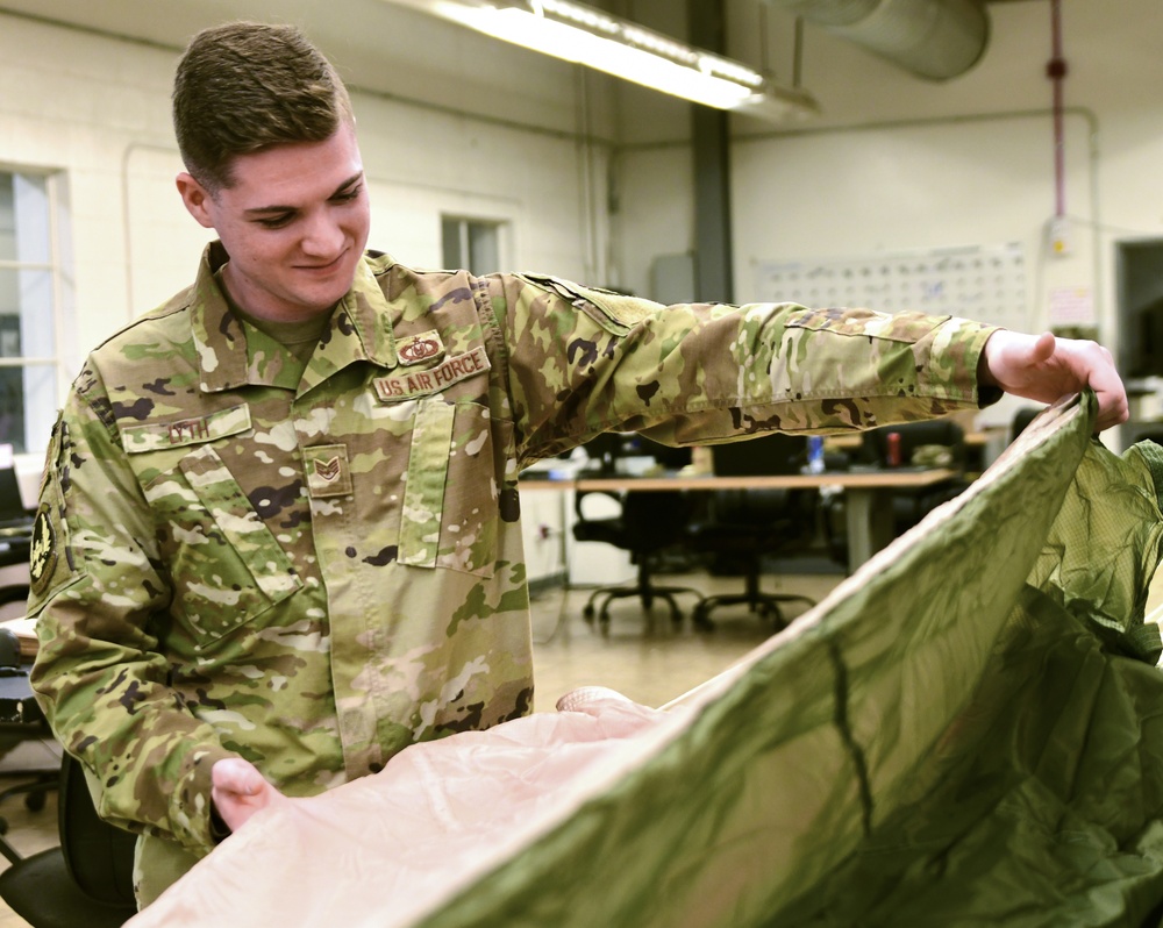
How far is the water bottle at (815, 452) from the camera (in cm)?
620.7
